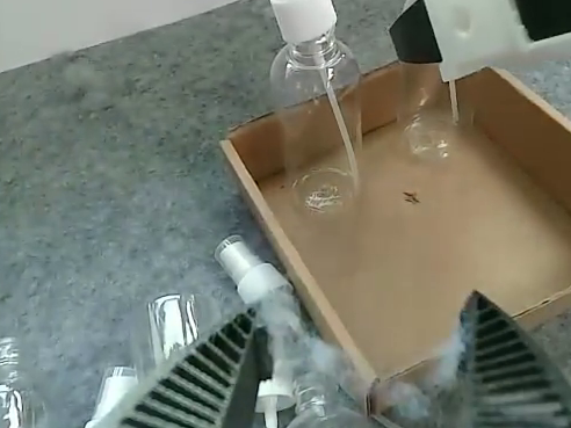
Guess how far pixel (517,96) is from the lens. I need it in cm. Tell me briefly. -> Roughly 27.7 cm from the viewpoint.
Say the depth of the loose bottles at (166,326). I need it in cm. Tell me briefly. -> Estimated at 26.2 cm.
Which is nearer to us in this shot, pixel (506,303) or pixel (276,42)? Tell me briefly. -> Going with pixel (506,303).
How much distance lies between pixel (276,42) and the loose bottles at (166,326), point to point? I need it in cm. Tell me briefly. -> 22.8 cm
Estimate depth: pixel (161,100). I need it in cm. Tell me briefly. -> Somewhere near 36.5 cm.
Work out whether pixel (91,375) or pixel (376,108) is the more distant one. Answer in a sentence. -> Pixel (376,108) is more distant.
